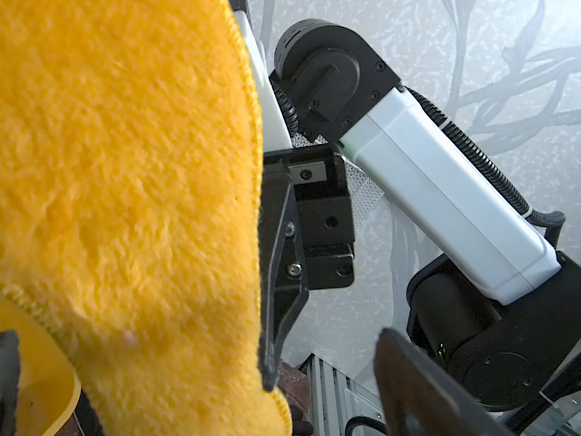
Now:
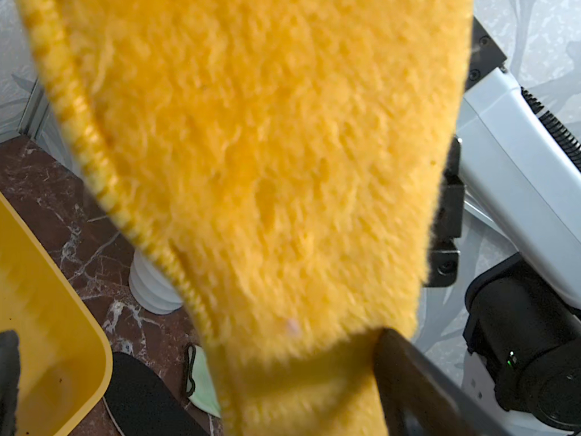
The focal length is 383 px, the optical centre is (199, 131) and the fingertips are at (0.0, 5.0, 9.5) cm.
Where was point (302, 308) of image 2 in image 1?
[139, 321]
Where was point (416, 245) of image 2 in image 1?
[238, 262]
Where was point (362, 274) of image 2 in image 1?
[193, 290]
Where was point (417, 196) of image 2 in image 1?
[228, 224]
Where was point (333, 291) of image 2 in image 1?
[166, 306]
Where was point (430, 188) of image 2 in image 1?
[243, 217]
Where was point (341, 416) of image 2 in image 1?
[196, 407]
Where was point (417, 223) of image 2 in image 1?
[234, 245]
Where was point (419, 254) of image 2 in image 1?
[245, 269]
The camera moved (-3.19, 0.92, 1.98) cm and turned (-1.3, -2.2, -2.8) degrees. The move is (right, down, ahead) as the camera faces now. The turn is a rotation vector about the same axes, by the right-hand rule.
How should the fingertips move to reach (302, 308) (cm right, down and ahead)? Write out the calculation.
In image 1: (139, 321)
Lens distortion: small
Corrected for the turn = (139, 321) rotated by (1.3, 2.2, 2.8) degrees = (146, 307)
Disparity in x = 146 - 302 = -156 px
Pixels from centre = 146 - 199 = -53 px
Depth = (focal length × move right - pixels from centre × move ahead) / disparity = (383 × (-3.19) - (-53) × 1.98) / (-156) = (-1221.77 - (-104.94)) / (-156) = -1116.83 / (-156) = 7.2 cm
Right of the camera ≈ 1.9 cm
Down from the camera ≈ 3.1 cm
Offset = (right, down, depth) - fingertips = (1.9, 3.1, 7.2) - (0.0, 5.0, 9.5) = (1.9, -1.9, -2.3) cm
Between the fingers? no
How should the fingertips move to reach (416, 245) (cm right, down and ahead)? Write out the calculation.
In image 1: (238, 262)
Lens distortion: small
Corrected for the turn = (238, 262) rotated by (1.3, 2.2, 2.8) degrees = (246, 255)
Disparity in x = 246 - 416 = -170 px
Pixels from centre = 246 - 199 = 47 px
Depth = (focal length × move right - pixels from centre × move ahead) / disparity = (383 × (-3.19) - 47 × 1.98) / (-170) = (-1221.77 - 93.06) / (-170) = -1314.83 / (-170) = 7.7 cm
Right of the camera = (x - centre x) × depth / focal length = (416 - 199) × 7.7 / 383 = 4.4 cm
Down from the camera = (y - centre y) × depth / focal length = (245 - 131) × 7.7 / 383 = 2.3 cm
Offset = (right, down, depth) - fingertips = (4.4, 2.3, 7.7) - (0.0, 5.0, 9.5) = (4.4, -2.7, -1.8) cm
Between the fingers? no
